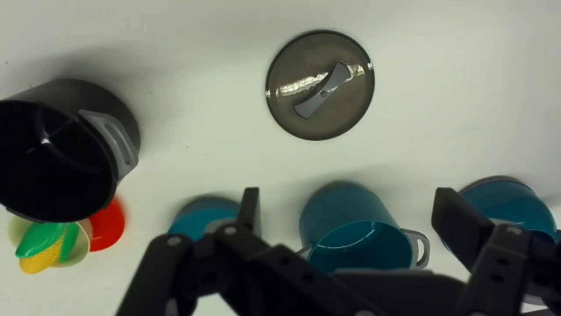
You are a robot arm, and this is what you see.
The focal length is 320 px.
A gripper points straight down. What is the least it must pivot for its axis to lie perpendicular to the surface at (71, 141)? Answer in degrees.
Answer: Approximately 6°
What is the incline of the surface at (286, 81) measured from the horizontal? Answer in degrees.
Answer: Approximately 0°
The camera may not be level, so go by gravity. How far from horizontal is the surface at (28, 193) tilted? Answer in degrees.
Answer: Approximately 79°
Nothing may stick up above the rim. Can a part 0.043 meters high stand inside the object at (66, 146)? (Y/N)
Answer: Y
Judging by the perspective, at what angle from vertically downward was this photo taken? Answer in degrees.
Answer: Approximately 27°
